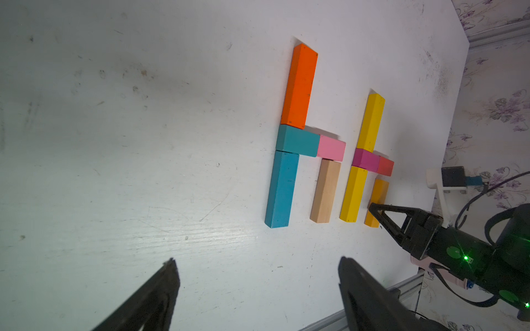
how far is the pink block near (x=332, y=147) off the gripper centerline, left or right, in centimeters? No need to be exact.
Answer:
right 10 cm
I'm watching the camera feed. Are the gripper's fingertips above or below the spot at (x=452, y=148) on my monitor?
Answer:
below
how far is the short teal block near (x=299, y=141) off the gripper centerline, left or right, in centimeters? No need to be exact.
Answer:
right 5 cm
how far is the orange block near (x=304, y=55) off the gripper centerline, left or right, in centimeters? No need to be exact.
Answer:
right 5 cm
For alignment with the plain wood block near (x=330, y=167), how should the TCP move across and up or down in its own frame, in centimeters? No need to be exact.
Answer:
right 10 cm, down 4 cm
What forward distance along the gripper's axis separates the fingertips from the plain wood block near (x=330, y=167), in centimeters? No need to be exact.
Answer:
18 cm
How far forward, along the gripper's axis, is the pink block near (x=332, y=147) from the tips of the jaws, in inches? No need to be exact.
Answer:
7 in
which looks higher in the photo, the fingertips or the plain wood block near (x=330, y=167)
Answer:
the plain wood block near (x=330, y=167)
